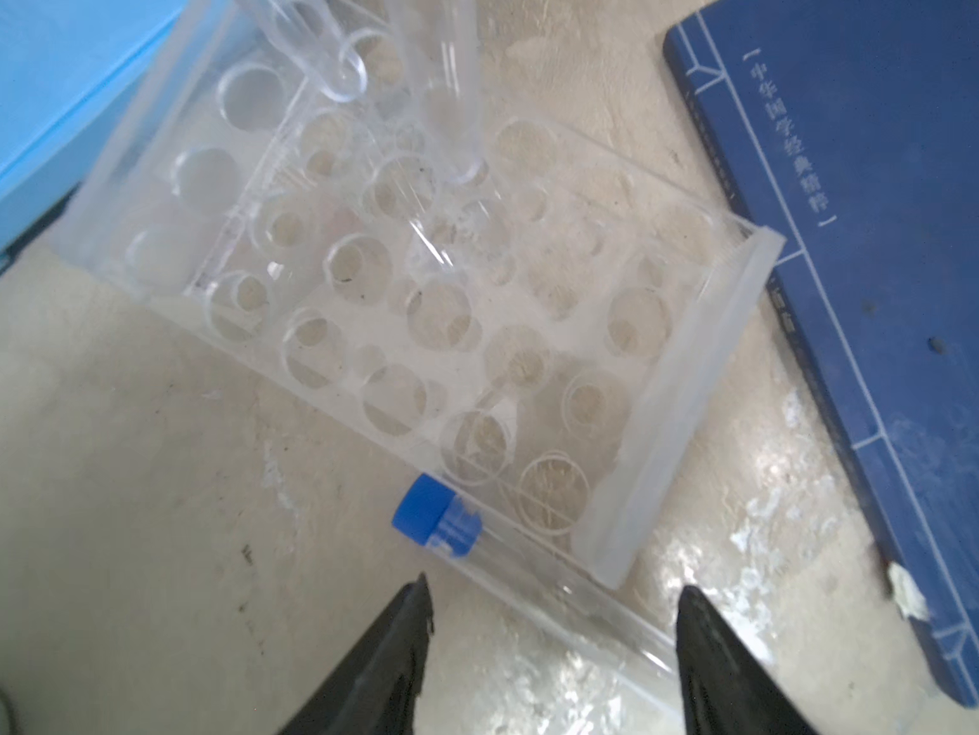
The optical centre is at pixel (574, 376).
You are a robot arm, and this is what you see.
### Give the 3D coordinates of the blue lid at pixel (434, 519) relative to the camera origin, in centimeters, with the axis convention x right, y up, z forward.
[-3.0, -3.6, 10.7]

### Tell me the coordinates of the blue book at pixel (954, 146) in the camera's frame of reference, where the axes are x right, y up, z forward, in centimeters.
[10.5, 5.3, 11.0]

